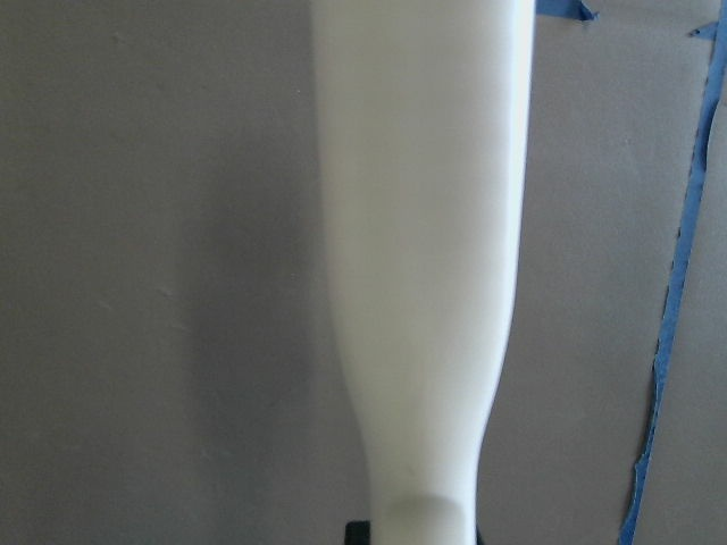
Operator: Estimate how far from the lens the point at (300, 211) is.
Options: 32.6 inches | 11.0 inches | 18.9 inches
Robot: 11.0 inches
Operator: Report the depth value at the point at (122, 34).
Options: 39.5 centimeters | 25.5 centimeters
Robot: 25.5 centimeters
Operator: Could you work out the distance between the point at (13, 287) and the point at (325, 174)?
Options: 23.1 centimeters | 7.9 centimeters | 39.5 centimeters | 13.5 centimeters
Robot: 23.1 centimeters
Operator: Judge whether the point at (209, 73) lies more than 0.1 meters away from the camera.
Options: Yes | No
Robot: Yes
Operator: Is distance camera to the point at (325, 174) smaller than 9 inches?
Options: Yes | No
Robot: Yes
